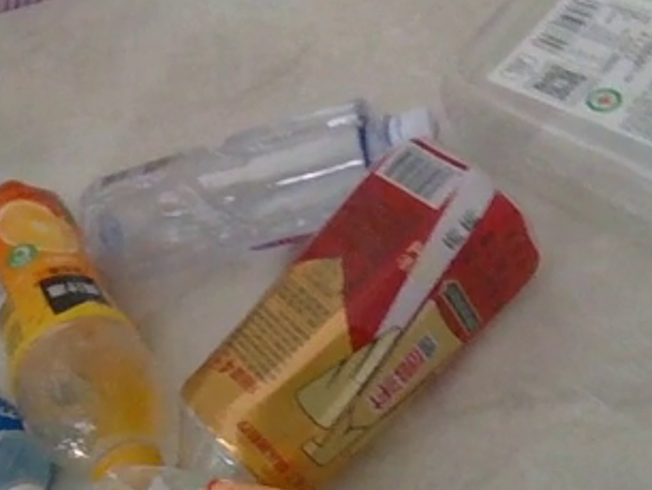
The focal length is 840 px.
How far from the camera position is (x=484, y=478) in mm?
315

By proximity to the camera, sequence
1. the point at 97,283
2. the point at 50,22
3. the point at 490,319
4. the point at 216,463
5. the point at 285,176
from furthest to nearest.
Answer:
the point at 50,22
the point at 97,283
the point at 285,176
the point at 490,319
the point at 216,463

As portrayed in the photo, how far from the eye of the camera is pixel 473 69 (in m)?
0.354

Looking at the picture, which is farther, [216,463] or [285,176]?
[285,176]

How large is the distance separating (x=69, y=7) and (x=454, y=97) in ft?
1.329

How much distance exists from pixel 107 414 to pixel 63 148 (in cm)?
25.4

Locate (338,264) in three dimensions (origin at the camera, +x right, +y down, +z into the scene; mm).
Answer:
(4, 7, 314)

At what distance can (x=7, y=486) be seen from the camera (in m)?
0.351

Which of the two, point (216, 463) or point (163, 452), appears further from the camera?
point (163, 452)

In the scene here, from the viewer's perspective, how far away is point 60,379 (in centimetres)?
35.0

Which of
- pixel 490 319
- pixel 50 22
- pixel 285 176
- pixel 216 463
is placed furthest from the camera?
pixel 50 22

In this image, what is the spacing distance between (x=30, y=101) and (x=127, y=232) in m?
0.241

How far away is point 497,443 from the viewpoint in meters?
0.320

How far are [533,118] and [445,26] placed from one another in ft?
0.467

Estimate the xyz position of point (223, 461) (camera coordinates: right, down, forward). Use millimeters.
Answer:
(-37, 78, 302)

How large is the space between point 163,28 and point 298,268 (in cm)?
31.2

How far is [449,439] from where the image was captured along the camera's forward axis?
32.8 centimetres

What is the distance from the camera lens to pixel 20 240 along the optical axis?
1.354 feet

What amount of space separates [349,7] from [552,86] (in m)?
0.197

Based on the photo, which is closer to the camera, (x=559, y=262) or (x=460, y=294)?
(x=460, y=294)

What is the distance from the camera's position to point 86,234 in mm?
421

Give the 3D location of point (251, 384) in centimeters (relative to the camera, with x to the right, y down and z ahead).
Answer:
(-2.7, 5.0, 30.1)

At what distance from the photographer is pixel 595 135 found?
0.314m
